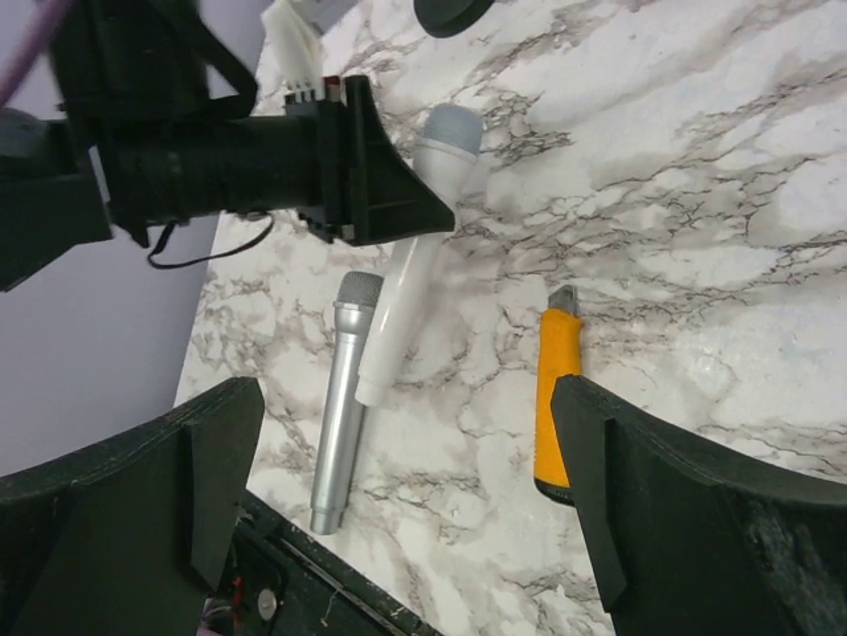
Prompt: Relative to the silver microphone @ x=360, y=288, is a leftward gripper move in the camera view a move toward or away from it?
Response: toward

Prompt: If the photo were rotated 90 degrees clockwise, which would be further left: the silver microphone @ x=360, y=288 or the white microphone @ x=451, y=139?
Response: the silver microphone

